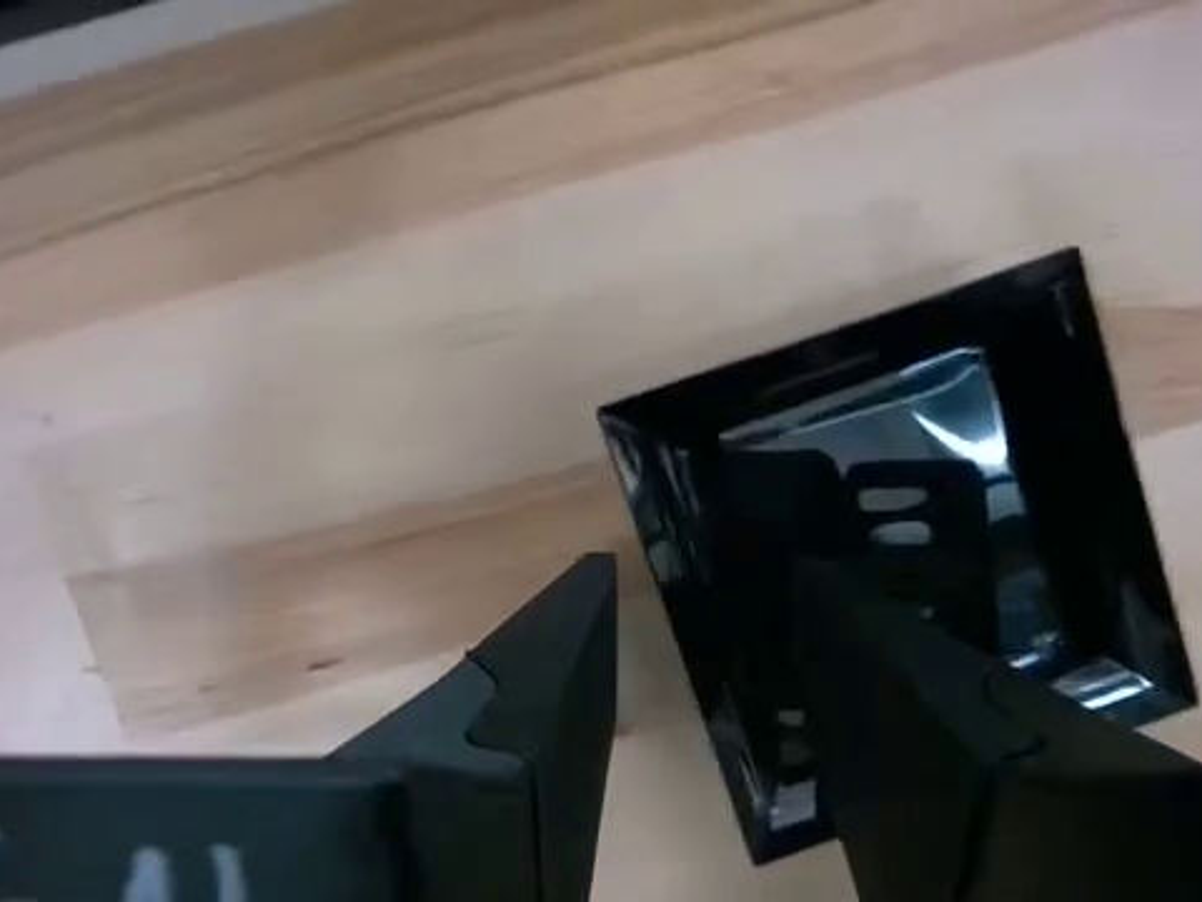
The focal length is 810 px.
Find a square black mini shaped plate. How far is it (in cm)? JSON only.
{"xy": [902, 449], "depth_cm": 10.0}
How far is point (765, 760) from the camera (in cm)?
10.3
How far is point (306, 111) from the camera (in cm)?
9.7
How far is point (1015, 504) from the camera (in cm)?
10.1
